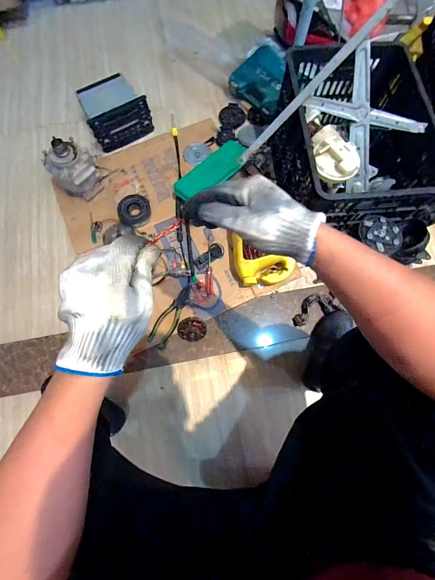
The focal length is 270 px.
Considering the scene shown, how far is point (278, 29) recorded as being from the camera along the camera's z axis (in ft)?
3.47

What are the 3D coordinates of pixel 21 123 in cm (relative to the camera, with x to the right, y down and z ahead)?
(-78.5, -66.9, 108.5)

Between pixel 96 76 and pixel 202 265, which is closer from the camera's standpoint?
pixel 202 265

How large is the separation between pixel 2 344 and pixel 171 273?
21.54 inches

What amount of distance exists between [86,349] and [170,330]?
1.820 ft

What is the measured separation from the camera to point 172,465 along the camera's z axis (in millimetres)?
719

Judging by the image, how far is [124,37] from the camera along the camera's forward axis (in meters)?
1.16

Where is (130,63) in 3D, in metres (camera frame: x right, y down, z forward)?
(-0.352, -0.922, 1.100)

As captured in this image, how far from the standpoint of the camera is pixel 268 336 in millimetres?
822

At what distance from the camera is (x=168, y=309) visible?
0.81 meters

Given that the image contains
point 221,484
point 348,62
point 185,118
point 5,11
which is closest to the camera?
point 348,62

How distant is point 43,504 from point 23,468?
3.3 centimetres

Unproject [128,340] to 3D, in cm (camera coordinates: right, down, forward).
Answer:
(-8.5, 4.8, 25.8)

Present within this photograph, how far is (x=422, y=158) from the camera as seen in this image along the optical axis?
746mm

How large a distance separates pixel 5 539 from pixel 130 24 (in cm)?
168.6

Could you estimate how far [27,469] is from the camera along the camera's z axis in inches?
8.79

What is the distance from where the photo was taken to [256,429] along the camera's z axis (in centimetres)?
73.9

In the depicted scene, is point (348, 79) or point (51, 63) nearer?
point (348, 79)

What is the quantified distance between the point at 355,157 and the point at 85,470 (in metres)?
0.80

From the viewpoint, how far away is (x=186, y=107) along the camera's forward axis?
3.535 feet

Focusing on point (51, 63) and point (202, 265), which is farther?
point (51, 63)

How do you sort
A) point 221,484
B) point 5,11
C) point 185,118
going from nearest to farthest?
point 221,484 < point 185,118 < point 5,11

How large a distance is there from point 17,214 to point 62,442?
1.00 m
